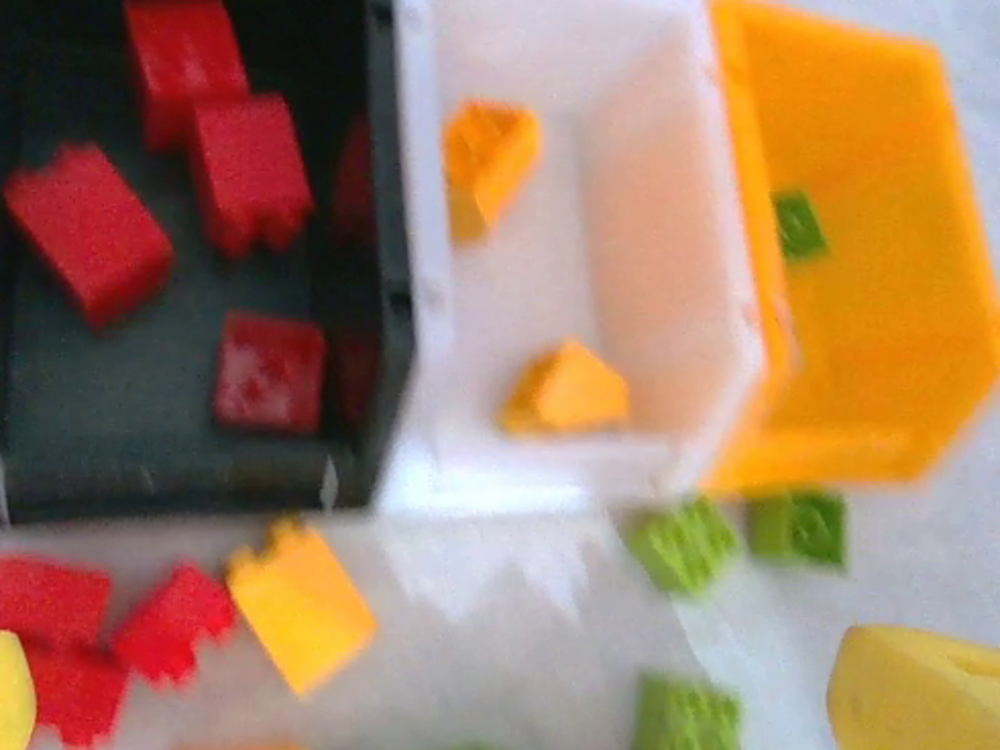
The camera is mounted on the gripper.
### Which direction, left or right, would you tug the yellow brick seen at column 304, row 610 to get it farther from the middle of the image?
Left

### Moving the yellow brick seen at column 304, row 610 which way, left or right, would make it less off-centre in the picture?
Right

